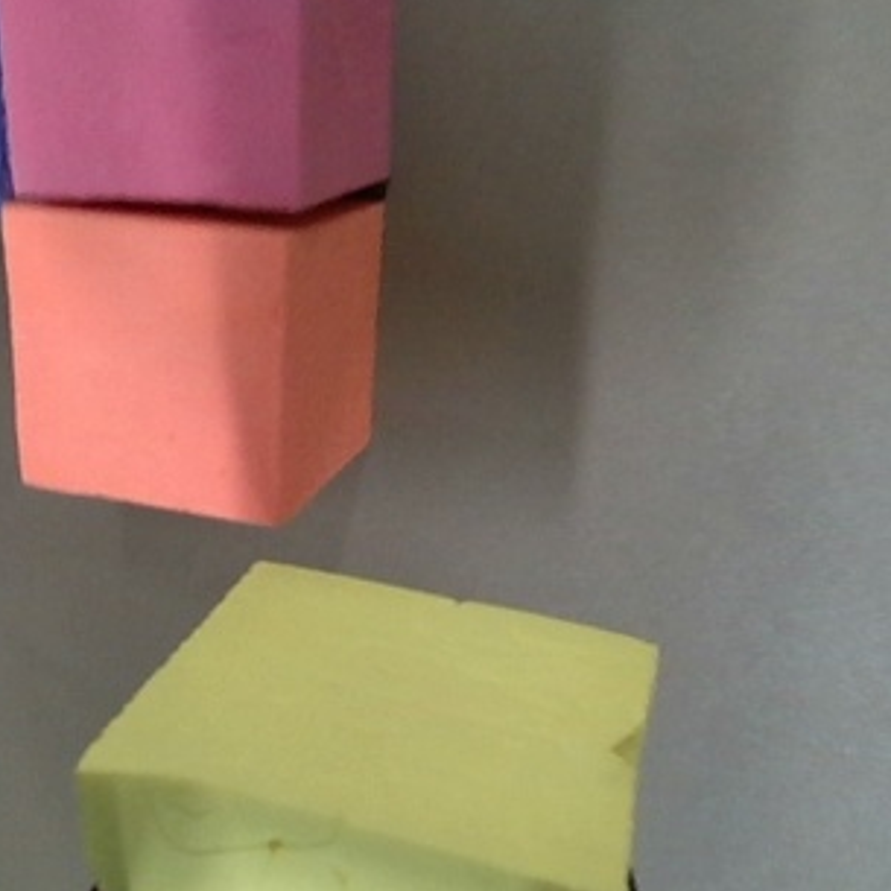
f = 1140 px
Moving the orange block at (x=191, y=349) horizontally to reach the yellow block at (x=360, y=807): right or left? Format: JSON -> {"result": "right"}
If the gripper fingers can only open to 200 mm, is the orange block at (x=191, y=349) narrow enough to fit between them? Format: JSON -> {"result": true}
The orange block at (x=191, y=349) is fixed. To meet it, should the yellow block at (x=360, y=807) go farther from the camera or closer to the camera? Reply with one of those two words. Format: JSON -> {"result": "farther"}
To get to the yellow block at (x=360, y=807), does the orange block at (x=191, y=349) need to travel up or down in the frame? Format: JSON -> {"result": "down"}
